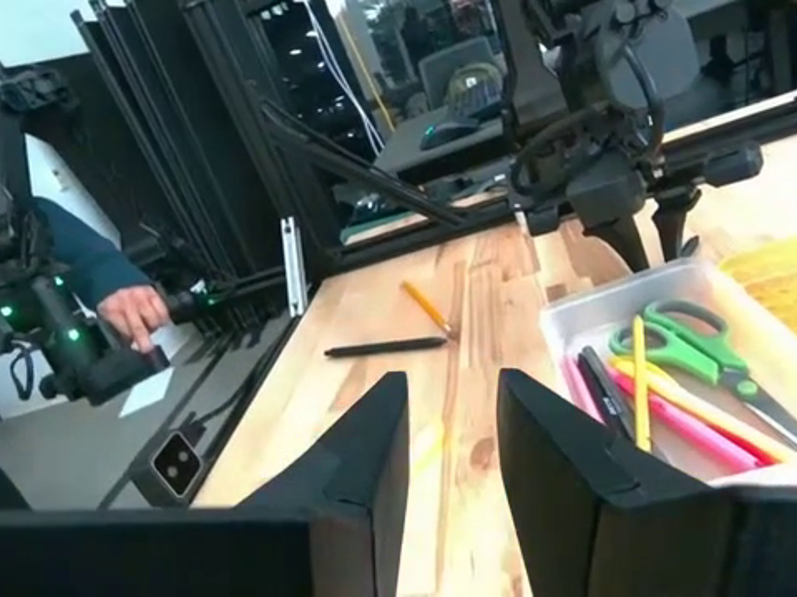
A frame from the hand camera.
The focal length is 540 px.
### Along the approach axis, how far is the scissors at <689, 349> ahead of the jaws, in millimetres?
233 mm.

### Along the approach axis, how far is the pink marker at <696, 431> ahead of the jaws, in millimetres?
160 mm.

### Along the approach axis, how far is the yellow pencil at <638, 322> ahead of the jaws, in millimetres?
274 mm.

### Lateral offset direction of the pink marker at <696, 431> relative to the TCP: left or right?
Right.

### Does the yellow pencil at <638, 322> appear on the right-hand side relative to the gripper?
Yep.

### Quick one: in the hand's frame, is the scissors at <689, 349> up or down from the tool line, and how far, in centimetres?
Down 10.3 cm.

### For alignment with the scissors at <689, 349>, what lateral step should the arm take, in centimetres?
Right 18.5 cm.

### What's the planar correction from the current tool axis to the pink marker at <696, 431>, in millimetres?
Right 155 mm; down 120 mm.

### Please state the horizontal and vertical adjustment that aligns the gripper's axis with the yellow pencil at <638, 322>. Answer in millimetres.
Right 167 mm; down 101 mm.

